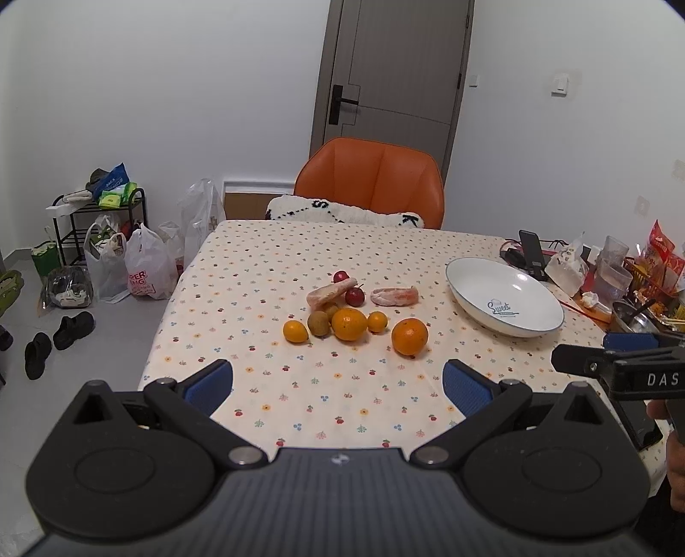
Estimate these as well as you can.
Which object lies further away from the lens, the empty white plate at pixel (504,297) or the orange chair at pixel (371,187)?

orange chair

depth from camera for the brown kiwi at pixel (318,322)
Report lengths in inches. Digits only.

13.8

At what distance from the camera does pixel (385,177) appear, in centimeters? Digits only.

98.5

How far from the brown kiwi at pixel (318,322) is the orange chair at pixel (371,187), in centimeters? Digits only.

76.2

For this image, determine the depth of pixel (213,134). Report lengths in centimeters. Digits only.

154.5

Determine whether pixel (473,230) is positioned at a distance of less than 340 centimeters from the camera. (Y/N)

Y

